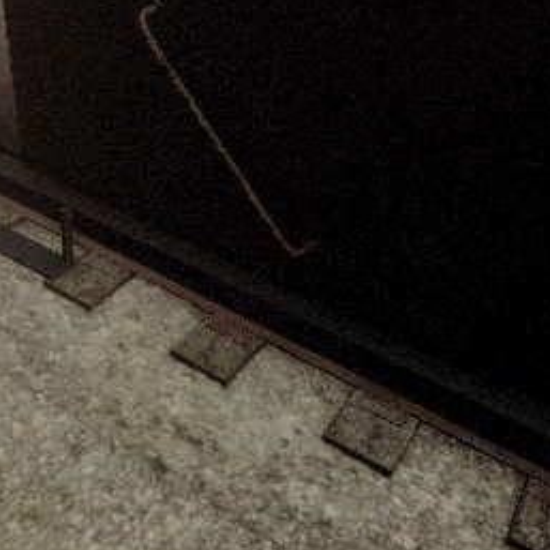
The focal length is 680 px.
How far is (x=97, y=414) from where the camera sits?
157 inches

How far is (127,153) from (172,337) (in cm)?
167

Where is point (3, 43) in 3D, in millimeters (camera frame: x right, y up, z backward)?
(-1817, 1559, -4462)

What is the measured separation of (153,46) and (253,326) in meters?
2.30

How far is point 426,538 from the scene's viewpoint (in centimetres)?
349

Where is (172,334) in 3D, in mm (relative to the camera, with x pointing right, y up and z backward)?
(-635, -349, -4337)

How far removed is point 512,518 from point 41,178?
2876mm

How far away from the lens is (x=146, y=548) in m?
3.48

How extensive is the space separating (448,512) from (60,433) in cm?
210

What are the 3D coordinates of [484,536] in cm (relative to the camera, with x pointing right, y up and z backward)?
(103, -126, -352)

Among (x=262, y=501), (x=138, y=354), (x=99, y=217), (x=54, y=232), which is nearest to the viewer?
(x=99, y=217)

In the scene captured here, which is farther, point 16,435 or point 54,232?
point 54,232

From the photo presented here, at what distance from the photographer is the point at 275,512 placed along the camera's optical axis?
11.8 ft

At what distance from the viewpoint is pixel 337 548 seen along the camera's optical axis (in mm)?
3485

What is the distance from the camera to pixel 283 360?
14.0ft

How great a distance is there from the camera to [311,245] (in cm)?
264

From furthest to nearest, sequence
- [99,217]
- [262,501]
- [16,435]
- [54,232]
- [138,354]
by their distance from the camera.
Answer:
[54,232]
[138,354]
[16,435]
[262,501]
[99,217]

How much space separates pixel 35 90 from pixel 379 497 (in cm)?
259

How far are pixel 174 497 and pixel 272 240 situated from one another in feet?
5.44

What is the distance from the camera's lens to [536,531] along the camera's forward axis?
349 cm

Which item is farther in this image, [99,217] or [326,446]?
[326,446]

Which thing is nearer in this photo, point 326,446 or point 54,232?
point 326,446

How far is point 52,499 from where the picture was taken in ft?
11.9
